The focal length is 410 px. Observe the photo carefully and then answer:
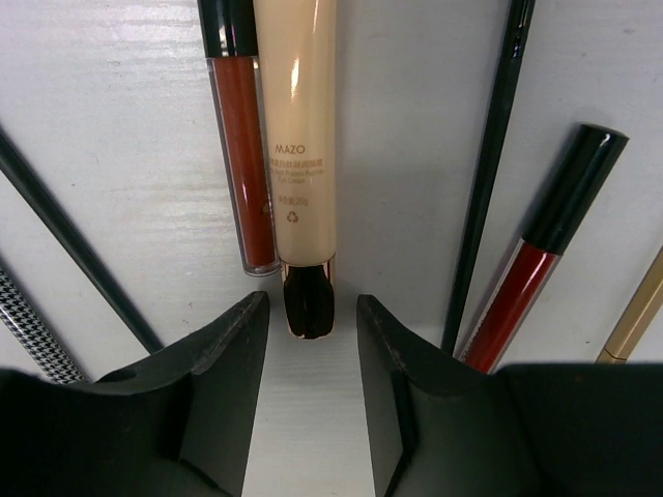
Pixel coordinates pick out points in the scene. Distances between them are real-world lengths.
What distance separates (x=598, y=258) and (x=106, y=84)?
169mm

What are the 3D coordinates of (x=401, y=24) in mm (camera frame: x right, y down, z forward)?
(20, -63, 109)

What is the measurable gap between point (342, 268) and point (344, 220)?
0.018 m

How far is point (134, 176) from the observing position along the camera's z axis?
0.129 metres

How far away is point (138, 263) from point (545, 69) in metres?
0.143

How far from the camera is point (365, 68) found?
114mm

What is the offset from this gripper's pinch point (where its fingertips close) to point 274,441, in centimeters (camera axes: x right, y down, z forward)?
(-1.9, 6.9, 3.5)

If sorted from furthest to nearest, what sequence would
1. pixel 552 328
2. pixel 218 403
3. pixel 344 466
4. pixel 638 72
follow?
pixel 344 466 → pixel 552 328 → pixel 638 72 → pixel 218 403

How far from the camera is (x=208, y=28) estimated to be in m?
0.101

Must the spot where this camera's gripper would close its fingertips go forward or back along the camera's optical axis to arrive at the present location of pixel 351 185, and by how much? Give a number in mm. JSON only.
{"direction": "back", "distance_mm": 20}

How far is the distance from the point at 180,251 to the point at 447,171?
3.66 inches

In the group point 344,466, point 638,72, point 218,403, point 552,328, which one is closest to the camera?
point 218,403

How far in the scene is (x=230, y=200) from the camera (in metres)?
0.132

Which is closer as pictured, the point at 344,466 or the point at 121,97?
the point at 121,97

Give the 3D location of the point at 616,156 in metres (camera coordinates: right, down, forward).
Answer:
(0.084, -0.029, 0.116)

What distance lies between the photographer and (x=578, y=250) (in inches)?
5.48

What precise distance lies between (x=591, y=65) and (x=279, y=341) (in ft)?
0.444

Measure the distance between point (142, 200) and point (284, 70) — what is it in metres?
0.065

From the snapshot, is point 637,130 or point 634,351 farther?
point 634,351

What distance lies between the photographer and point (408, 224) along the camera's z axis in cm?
13.5

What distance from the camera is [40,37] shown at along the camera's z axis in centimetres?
11.1

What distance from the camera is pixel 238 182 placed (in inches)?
4.74

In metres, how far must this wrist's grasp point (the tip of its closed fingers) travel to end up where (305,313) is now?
0.016

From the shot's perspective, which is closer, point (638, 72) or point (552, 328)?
point (638, 72)

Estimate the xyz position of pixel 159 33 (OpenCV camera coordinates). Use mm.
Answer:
(-46, -61, 110)

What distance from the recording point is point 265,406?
174 mm

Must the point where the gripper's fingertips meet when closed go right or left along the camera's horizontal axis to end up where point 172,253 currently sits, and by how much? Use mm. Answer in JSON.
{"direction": "left", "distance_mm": 48}
